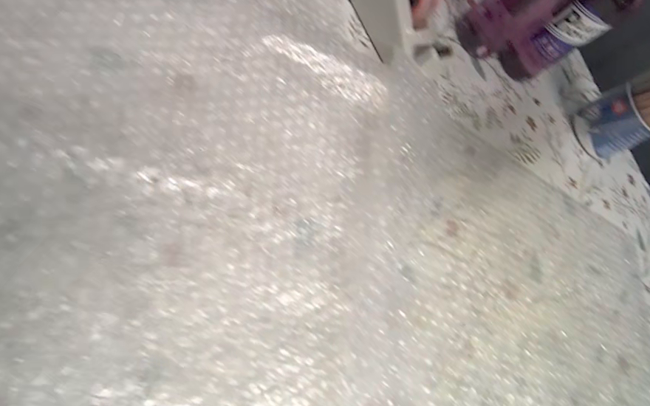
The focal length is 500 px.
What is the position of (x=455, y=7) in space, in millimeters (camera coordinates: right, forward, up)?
(145, 547, 204)

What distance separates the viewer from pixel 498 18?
49.6 centimetres

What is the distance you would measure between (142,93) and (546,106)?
470mm

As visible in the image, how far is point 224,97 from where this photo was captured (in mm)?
337

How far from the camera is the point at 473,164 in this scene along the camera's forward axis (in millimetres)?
468

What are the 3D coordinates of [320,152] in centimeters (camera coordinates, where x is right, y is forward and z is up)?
(-0.3, 36.7, 3.5)

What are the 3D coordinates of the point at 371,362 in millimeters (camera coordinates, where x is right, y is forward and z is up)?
(31, 331, -98)

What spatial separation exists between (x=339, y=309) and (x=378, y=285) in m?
0.04

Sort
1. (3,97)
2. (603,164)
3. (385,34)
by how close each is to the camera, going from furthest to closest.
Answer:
(603,164) > (385,34) > (3,97)

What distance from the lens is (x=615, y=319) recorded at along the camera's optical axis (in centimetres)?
51.4

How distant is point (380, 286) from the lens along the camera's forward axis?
1.173ft

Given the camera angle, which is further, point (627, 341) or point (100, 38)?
point (627, 341)

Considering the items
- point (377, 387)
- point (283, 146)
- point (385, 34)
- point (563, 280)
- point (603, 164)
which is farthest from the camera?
point (603, 164)

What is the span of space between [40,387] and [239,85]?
208mm

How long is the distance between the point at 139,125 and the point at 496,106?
0.38 metres

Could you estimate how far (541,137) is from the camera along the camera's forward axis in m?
0.55

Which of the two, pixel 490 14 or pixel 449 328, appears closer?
pixel 449 328

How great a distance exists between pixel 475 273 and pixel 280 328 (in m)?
0.19

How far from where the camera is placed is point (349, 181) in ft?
1.23

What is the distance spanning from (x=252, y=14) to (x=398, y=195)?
0.17 meters

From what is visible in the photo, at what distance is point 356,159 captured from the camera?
38.6cm

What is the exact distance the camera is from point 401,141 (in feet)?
1.38

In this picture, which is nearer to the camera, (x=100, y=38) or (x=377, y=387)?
(x=100, y=38)
